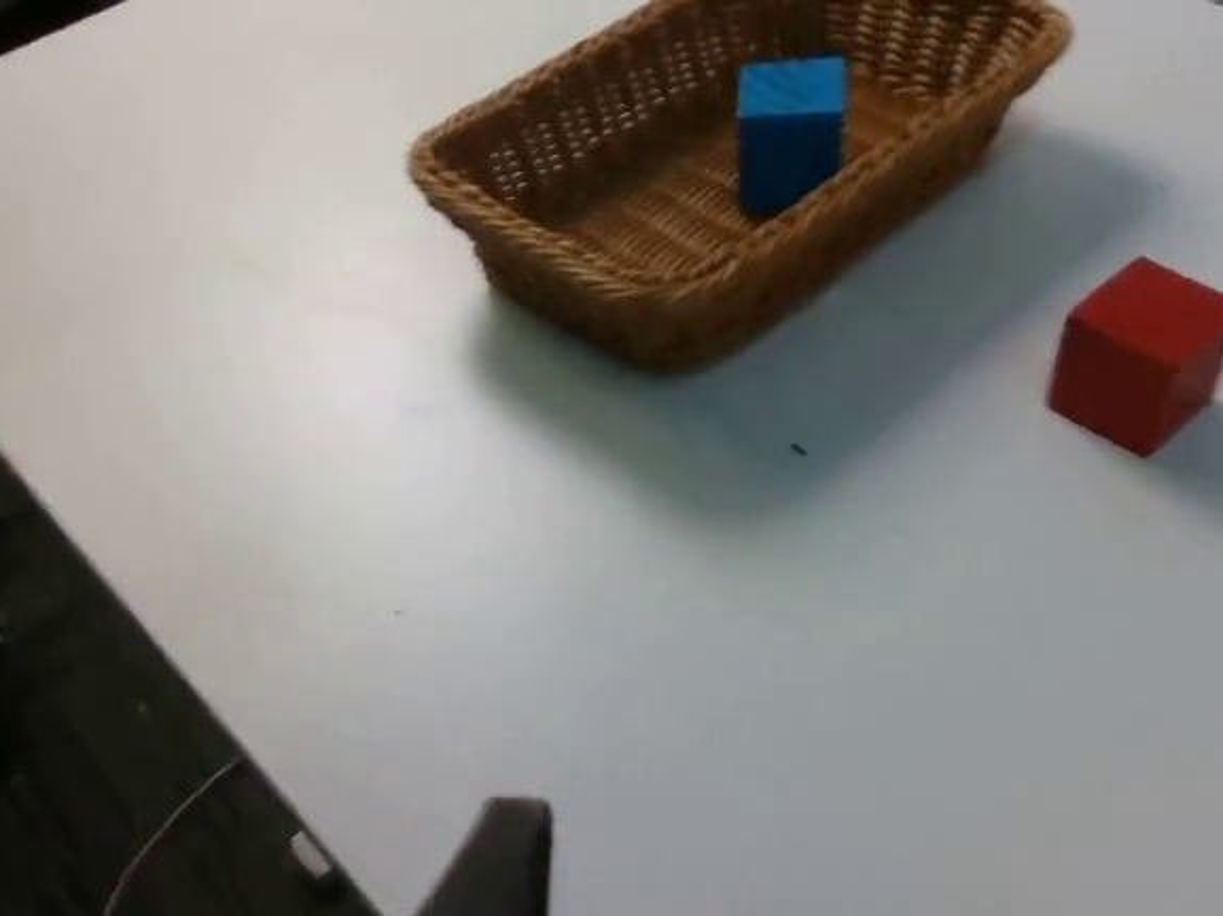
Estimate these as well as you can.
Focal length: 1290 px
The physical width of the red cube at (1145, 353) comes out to 0.070 m.
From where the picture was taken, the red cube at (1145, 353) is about 0.497 m away.
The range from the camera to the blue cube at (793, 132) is 0.612 m.
